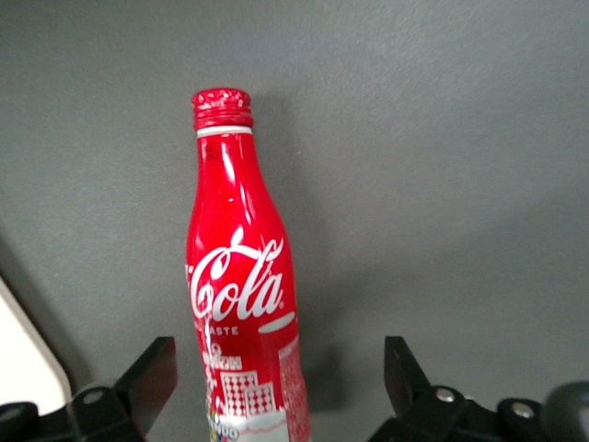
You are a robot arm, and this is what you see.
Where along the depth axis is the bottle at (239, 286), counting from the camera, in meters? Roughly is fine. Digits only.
0.15
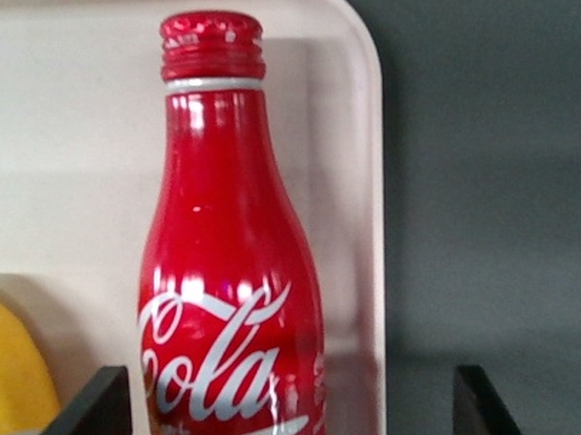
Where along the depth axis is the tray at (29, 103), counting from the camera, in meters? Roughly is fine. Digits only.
0.19
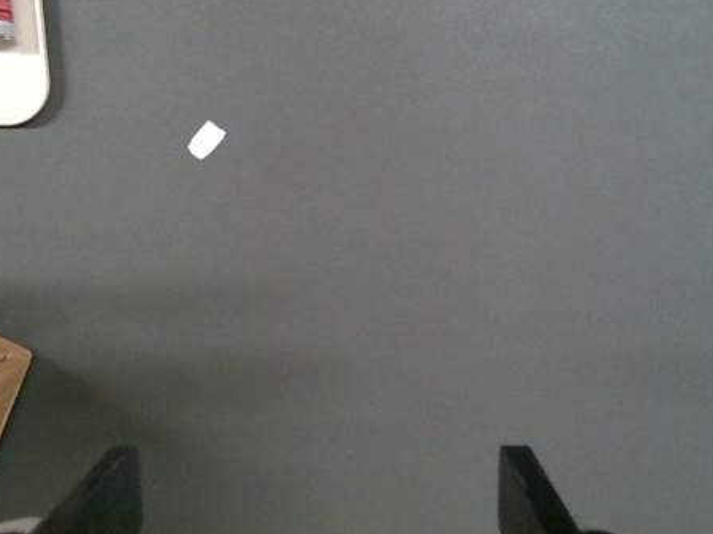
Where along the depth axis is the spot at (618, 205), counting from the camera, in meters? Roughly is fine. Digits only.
0.49
